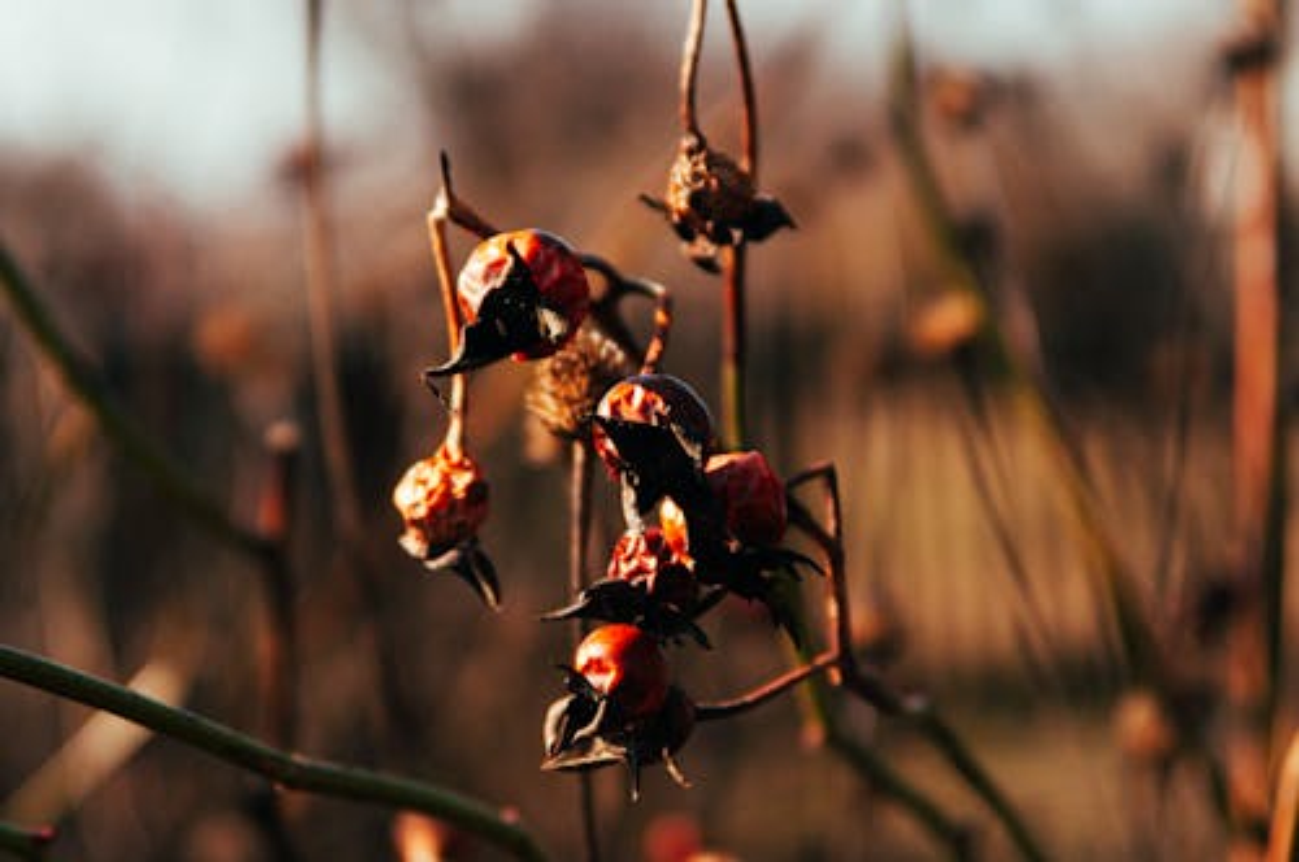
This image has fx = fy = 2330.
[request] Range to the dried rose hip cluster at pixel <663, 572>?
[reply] Estimated at 223 millimetres.
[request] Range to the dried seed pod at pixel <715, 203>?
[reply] Estimated at 245 millimetres.
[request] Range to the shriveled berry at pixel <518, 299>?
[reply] Estimated at 228 millimetres.
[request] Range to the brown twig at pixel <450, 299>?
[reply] Estimated at 242 millimetres.
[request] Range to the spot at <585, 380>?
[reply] Estimated at 258 millimetres.
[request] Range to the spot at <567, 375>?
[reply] Estimated at 260 millimetres.
